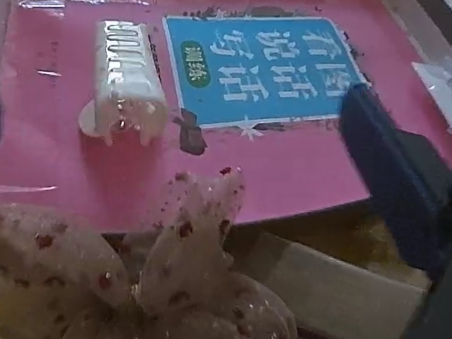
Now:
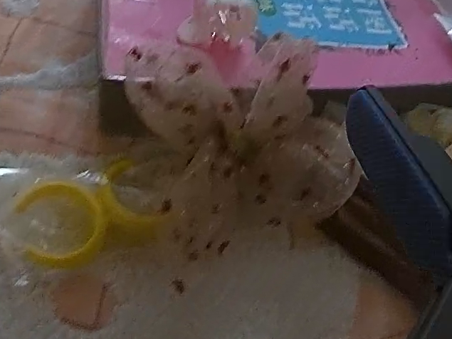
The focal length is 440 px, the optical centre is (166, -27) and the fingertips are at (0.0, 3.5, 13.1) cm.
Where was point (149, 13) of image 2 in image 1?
[47, 91]
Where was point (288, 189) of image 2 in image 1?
out of view
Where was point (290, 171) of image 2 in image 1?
out of view
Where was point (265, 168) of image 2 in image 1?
out of view
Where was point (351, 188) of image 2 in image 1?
out of view
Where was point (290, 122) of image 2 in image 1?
[195, 292]
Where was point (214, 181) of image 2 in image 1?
out of view
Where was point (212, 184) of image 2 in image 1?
out of view
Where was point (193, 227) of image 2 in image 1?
out of view
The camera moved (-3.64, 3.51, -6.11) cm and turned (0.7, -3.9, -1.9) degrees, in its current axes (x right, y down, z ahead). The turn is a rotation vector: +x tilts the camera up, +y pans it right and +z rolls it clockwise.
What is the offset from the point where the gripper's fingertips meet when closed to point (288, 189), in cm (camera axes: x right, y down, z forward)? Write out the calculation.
In image 1: out of view, so can't triangulate
Depth by eye ≈ 14.9 cm
Right of the camera ≈ 4.7 cm
Down from the camera ≈ 8.3 cm
Offset = (right, down, depth) - fingertips = (4.7, 8.3, 14.9) - (0.0, 3.5, 13.1) = (4.7, 4.8, 1.8) cm
Would closing now pinch that exact spot? no
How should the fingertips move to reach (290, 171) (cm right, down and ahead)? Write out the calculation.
In image 1: out of view, so can't triangulate
Depth by eye ≈ 15.2 cm
Right of the camera ≈ 4.8 cm
Down from the camera ≈ 7.6 cm
Offset = (right, down, depth) - fingertips = (4.8, 7.6, 15.2) - (0.0, 3.5, 13.1) = (4.8, 4.1, 2.1) cm
Would closing now pinch that exact spot? no
